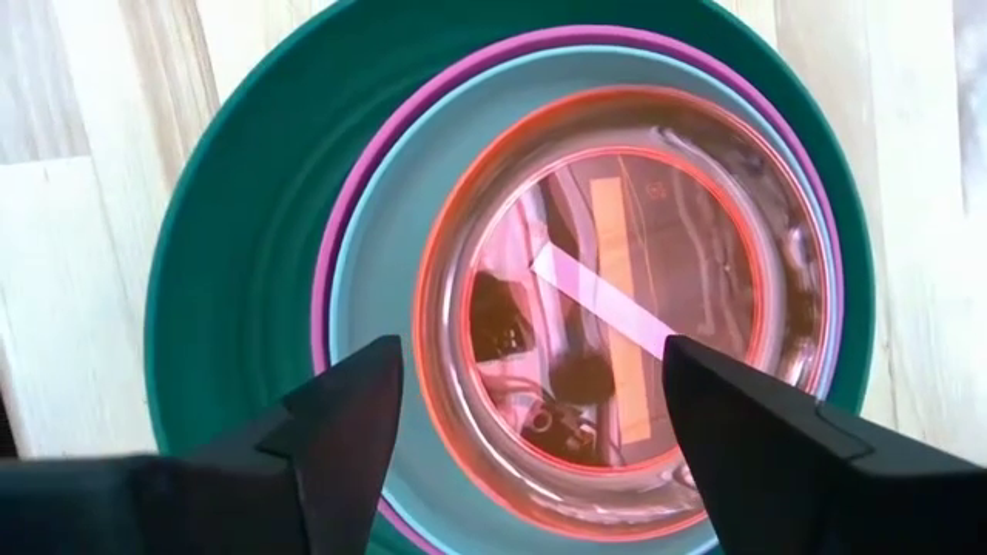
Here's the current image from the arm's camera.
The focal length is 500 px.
Prompt: What is the depth gap between the gripper fingertips and the translucent pink-orange plate located at (617, 293), along the approach direction only in cm? Answer in JSON.
Response: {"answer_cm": 6.7}

Prompt: Does the direction the gripper faces take it within 2 centimetres of the translucent pink-orange plate located at (617, 293)? Answer in JSON.
Response: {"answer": false}

